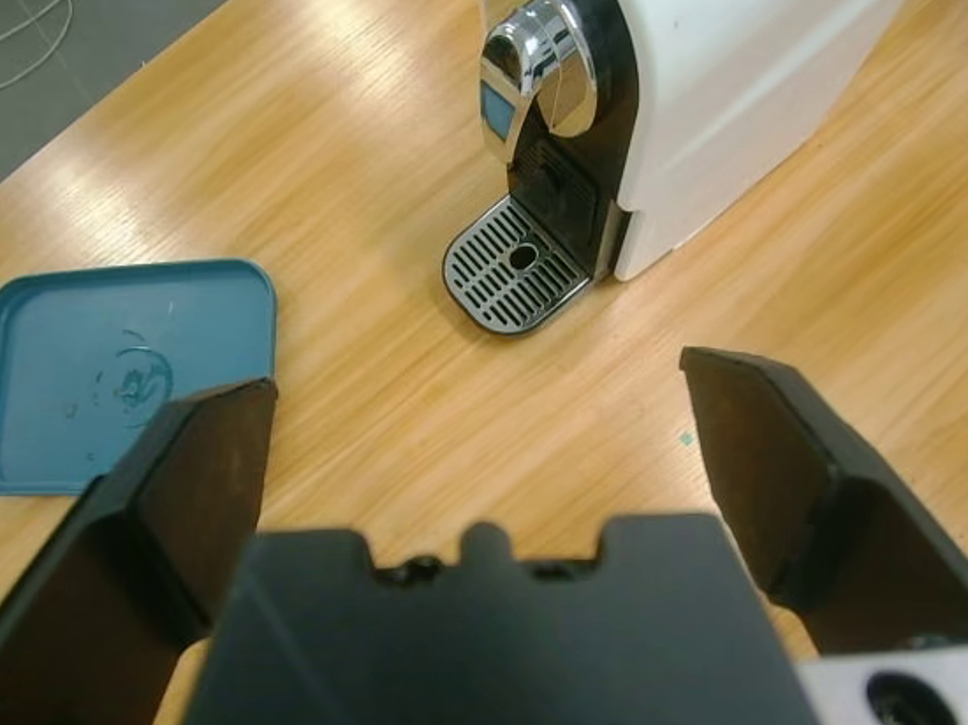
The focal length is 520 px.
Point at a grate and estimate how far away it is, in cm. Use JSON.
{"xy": [506, 270], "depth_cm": 34.5}
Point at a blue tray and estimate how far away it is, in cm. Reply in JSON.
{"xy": [83, 352], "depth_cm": 39.7}
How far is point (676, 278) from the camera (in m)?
0.357
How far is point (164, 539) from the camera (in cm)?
7.7
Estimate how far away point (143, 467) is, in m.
0.078
